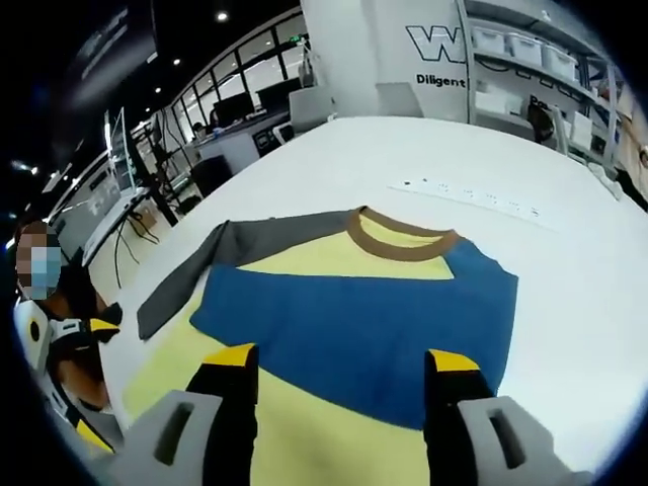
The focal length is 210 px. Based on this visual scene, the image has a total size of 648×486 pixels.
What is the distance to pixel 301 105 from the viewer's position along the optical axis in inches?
67.68

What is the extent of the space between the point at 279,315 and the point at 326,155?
0.43m

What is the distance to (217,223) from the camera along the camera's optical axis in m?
0.37

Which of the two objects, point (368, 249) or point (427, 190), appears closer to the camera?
point (368, 249)

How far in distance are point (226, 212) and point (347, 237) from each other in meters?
0.28

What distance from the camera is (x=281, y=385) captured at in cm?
14.9

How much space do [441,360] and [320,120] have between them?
2165mm

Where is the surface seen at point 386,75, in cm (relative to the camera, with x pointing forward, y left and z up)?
(167.5, -53.9, 194.4)

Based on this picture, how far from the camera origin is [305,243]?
10.36 inches

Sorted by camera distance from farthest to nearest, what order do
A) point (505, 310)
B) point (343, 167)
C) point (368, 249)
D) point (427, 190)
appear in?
point (343, 167) → point (427, 190) → point (368, 249) → point (505, 310)

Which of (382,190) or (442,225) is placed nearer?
(442,225)

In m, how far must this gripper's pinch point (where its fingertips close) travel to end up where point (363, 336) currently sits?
0.04

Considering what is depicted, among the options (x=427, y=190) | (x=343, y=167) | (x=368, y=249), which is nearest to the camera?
(x=368, y=249)

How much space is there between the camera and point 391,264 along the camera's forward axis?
21.4 cm

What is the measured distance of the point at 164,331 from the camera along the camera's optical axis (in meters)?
0.21

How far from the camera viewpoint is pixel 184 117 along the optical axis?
3.84m

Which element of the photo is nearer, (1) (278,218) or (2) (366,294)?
(2) (366,294)

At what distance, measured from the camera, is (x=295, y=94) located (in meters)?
1.67

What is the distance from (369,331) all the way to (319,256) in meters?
0.11

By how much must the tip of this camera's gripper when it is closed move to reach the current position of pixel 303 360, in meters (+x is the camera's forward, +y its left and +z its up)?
(0.033, 0.039, -0.034)

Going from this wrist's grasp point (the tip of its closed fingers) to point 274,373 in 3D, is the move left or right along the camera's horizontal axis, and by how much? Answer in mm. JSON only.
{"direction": "left", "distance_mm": 64}

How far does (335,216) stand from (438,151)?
1.071ft

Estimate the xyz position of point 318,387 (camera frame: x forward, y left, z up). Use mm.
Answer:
(144, 14, -105)

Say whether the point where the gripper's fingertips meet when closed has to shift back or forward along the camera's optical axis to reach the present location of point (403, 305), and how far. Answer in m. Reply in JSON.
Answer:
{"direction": "forward", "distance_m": 0.052}

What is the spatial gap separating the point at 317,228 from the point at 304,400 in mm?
206

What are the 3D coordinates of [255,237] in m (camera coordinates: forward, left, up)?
(0.293, 0.117, 0.024)

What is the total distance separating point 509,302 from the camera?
14.9 cm
